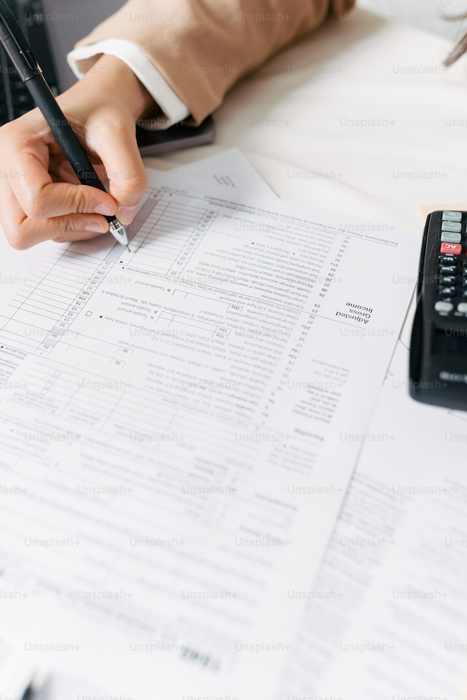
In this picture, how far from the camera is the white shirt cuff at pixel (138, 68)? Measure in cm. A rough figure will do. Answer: approx. 49 cm
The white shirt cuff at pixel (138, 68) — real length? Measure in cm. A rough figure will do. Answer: approx. 9 cm
